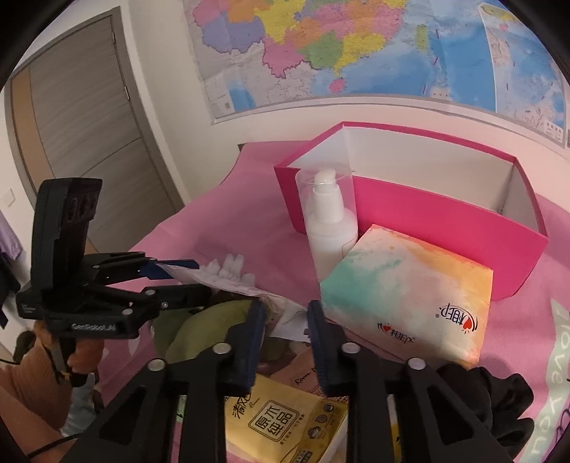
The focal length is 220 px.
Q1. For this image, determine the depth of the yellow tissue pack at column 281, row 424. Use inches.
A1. 3.5 inches

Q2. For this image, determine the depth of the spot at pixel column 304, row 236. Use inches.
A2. 10.9 inches

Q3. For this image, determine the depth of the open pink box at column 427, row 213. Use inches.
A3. 5.7 inches

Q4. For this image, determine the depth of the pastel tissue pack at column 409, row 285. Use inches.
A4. 4.9 inches

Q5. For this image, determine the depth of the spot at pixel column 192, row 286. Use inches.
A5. 5.8 inches

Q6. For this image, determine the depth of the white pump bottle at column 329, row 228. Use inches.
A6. 6.4 inches

